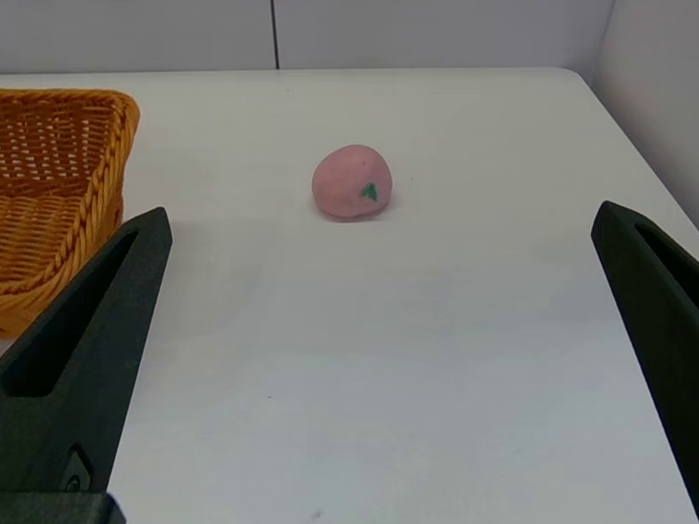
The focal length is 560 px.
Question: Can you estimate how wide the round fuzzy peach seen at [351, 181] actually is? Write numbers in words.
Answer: six centimetres

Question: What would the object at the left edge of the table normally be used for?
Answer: It is a basket, normally used for holding or carrying things such as fruit or bread.

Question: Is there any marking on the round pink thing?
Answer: Yes, it has a small green mark that looks like a leaf.

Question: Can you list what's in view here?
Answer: There is a round pink peach-like object, an orange-brown wicker basket, a white table, pale grey panels behind it, and two dark gripper fingers.

